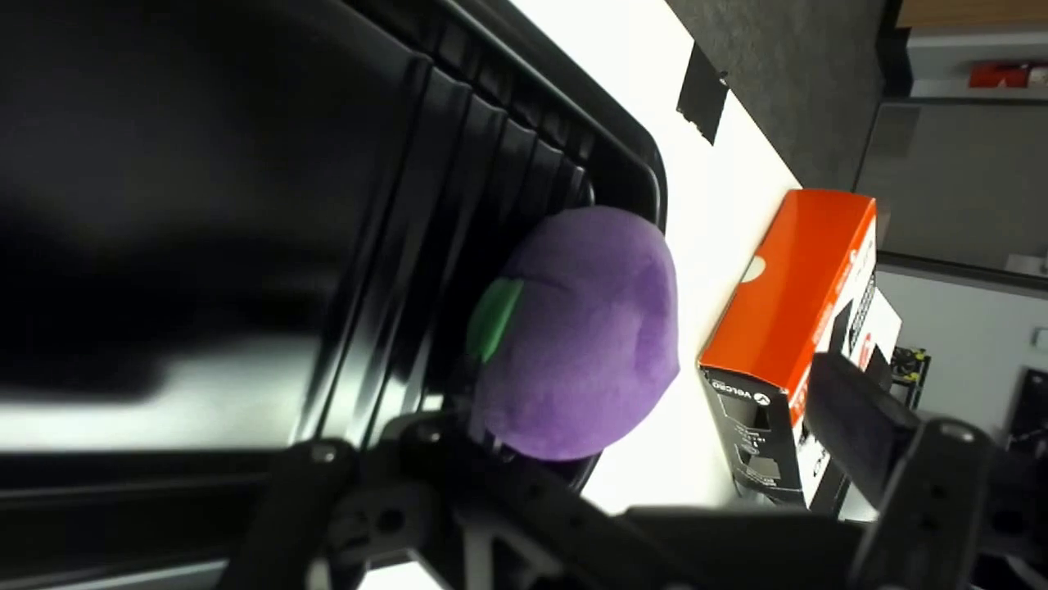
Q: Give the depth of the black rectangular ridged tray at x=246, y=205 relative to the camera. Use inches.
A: 5.5 in
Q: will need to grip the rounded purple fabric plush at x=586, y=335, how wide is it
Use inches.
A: 2.7 in
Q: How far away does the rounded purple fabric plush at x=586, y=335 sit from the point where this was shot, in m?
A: 0.172 m
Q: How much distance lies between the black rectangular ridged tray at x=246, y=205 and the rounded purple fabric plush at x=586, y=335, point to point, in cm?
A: 9.4 cm
